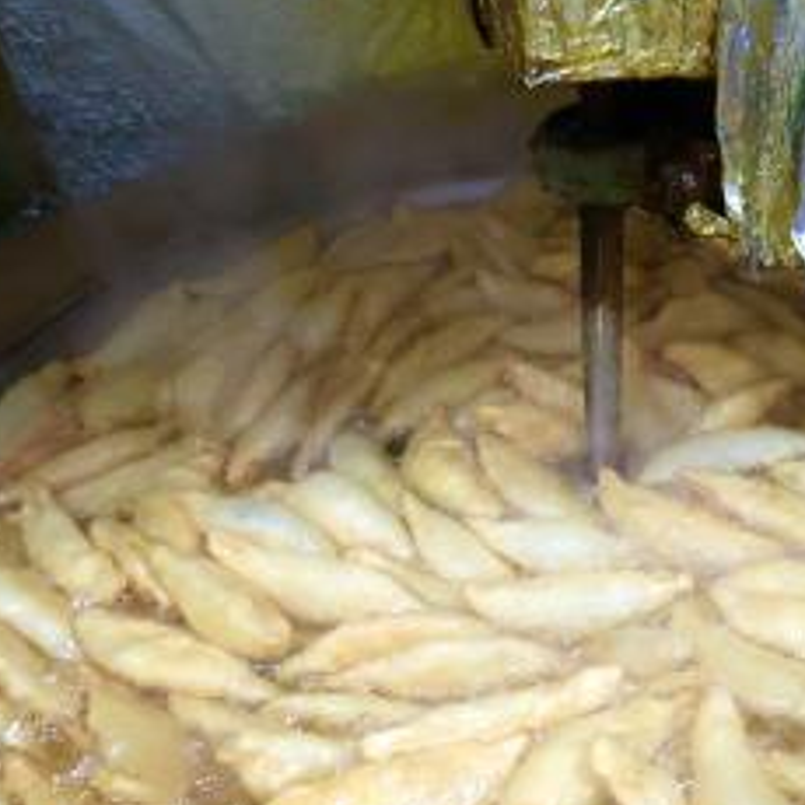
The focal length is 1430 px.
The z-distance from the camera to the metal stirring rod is 26.5 inches.
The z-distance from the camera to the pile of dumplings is 23.9 inches.
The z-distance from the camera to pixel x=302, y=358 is 30.9 inches.
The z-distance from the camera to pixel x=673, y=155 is 20.5 inches.
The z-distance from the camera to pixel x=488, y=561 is 26.7 inches.
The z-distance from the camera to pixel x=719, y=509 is 27.5 inches.
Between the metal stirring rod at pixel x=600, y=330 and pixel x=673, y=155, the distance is 6.3 inches.
